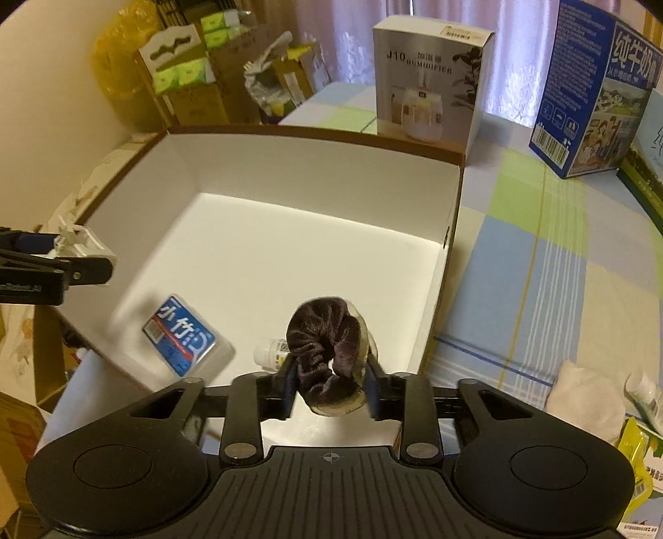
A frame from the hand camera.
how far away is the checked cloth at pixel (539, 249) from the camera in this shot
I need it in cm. 28.7 centimeters
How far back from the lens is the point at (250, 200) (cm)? 36.0 centimeters
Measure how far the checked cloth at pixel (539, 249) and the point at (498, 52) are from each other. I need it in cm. 113.7 centimeters
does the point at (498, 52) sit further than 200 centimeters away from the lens no
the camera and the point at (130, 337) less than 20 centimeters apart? no
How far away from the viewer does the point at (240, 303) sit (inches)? 11.4 inches
